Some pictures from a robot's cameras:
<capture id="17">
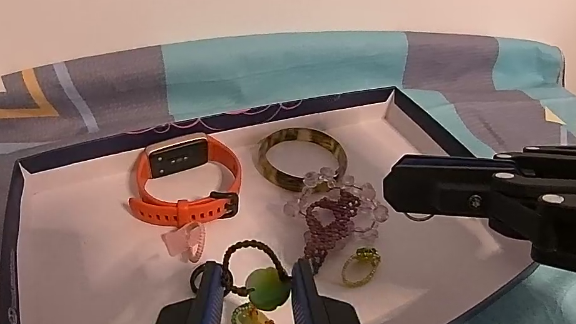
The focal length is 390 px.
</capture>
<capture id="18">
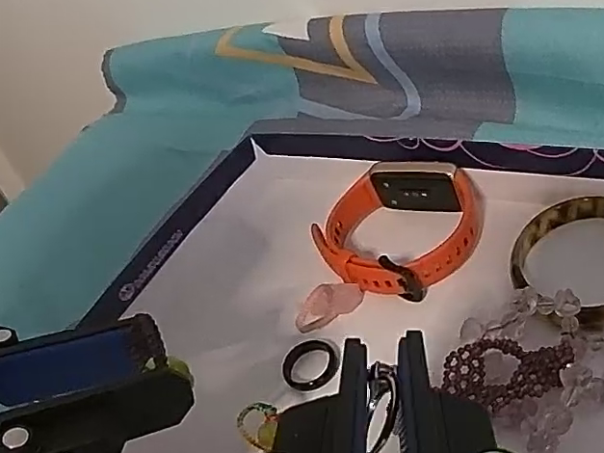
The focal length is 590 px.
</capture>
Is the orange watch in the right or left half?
right
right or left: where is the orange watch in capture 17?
left
